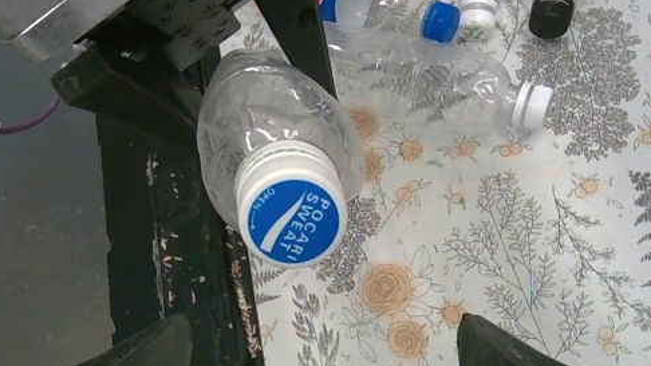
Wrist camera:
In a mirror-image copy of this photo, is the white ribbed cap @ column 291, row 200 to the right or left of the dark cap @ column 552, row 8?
Right
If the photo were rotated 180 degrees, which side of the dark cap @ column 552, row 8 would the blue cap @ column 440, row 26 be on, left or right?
Right
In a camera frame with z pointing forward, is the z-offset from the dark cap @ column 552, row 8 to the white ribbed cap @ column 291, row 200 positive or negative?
Negative
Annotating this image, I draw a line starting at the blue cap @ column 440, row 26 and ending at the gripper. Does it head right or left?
Left
